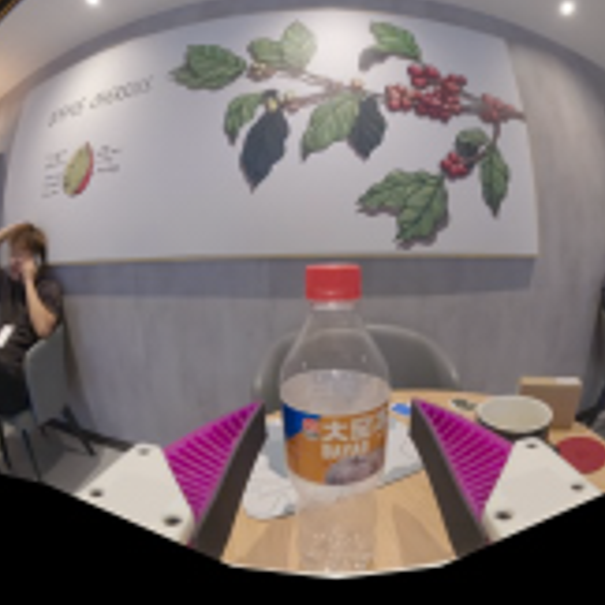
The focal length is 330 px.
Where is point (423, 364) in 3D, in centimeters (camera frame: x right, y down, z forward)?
(40.1, 21.1, 102.8)

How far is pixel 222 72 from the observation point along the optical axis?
113.3 centimetres

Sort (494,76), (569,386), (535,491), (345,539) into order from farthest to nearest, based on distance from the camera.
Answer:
(494,76) > (569,386) > (345,539) > (535,491)

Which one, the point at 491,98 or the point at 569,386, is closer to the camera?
the point at 569,386

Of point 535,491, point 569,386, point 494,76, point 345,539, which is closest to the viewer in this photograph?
point 535,491

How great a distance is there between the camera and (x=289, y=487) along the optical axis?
0.333 m

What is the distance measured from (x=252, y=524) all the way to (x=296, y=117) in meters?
1.313

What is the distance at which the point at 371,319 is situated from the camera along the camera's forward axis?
1.300m

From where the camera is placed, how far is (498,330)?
1.301 meters

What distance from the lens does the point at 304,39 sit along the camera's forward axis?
43.30 inches

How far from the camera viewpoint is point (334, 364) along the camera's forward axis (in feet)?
0.547

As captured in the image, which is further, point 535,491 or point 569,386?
point 569,386

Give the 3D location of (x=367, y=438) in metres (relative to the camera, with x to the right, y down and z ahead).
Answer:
(0.034, 0.075, 0.165)

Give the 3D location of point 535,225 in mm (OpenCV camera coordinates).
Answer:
(1068, -342, 1195)

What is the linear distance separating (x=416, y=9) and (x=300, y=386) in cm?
186.8

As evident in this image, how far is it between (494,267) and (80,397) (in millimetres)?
2232

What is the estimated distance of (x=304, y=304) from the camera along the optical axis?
1.328 metres

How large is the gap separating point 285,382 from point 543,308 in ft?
5.296

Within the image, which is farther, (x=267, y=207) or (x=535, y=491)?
(x=267, y=207)

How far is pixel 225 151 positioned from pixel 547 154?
1546 mm

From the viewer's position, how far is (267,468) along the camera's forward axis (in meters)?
0.372

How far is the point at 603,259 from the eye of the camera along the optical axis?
1.241 metres

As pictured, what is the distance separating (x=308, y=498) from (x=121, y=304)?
4.768ft
